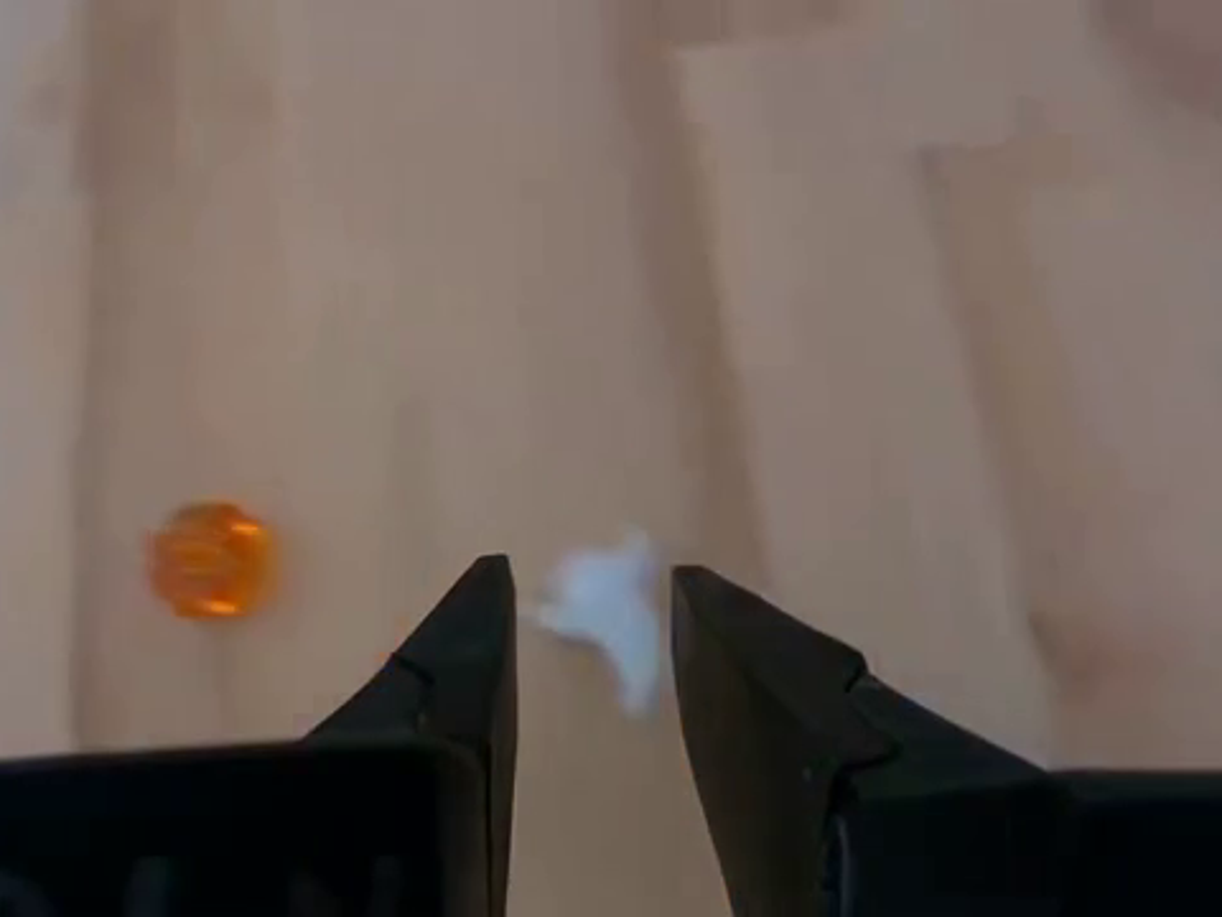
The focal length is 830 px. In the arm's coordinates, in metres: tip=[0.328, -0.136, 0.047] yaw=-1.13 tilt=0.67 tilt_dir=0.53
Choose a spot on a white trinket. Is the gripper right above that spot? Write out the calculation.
White trinket: pixel (599, 612)
Spot straight below the gripper: (637, 648)
Gap right in the image ≈ -0.007 m
Gap up in the image ≈ 0.007 m
Image right, in the arm's axes = (cos(yaw), sin(yaw)) = (cos(-1.13), sin(-1.13)) = (0.427, -0.904)
Image up, in the arm's axes = (-sin(yaw), cos(yaw)) = (0.904, 0.427)
Move = gap right × image right + gap up × image up = -0.007 × (0.427, -0.904) + 0.007 × (0.904, 0.427) = (0.003, 0.009) m
Target = tip + move = (0.328, -0.136) + (0.003, 0.009) = (0.331, -0.127) m
Distance to move = √(0.003² + 0.009²) = 0.009 m
Lined up (within 0.02 m)? 0.009 < 0.02, so yes
